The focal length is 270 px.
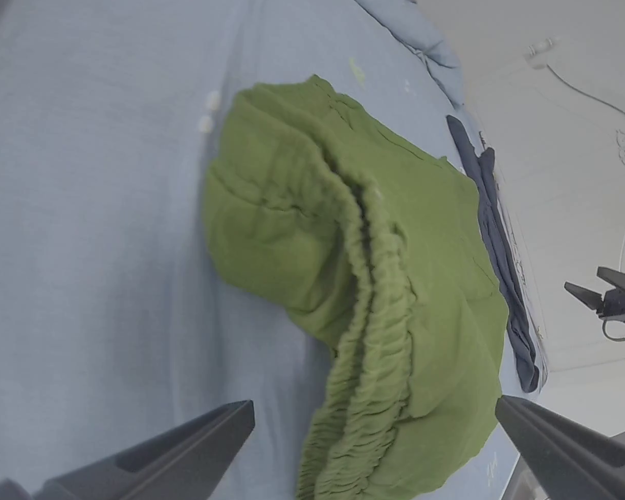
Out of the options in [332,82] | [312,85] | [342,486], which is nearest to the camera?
[342,486]

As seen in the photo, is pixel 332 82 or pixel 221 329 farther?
pixel 332 82

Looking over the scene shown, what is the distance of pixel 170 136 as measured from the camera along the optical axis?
4.88 inches

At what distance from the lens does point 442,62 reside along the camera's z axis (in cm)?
67.0

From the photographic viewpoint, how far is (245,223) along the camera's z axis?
10.3cm

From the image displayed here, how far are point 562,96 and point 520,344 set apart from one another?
1.04 metres

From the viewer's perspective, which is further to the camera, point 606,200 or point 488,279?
point 606,200

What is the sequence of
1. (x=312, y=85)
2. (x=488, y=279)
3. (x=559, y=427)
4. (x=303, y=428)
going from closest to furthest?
(x=559, y=427)
(x=303, y=428)
(x=312, y=85)
(x=488, y=279)

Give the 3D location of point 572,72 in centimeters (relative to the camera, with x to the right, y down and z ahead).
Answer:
(101.6, -80.2, 64.6)

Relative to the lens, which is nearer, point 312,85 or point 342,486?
point 342,486

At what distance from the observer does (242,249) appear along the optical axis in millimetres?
105

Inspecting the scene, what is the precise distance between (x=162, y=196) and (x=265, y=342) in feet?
0.27

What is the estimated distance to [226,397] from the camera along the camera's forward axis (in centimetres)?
10.3

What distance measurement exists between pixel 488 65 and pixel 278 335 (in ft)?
5.07

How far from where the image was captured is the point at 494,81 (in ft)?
3.08

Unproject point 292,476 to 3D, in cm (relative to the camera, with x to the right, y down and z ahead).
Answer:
(-1.6, 10.8, 10.3)

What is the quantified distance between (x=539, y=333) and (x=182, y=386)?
3.219ft

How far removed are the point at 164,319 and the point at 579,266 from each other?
1043mm

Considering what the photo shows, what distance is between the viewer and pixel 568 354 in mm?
554

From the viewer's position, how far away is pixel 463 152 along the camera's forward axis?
0.55 metres

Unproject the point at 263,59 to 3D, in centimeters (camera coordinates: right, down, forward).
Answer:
(-4.5, -14.9, 18.8)

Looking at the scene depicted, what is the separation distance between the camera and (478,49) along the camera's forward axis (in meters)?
1.04

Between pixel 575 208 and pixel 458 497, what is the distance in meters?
0.97
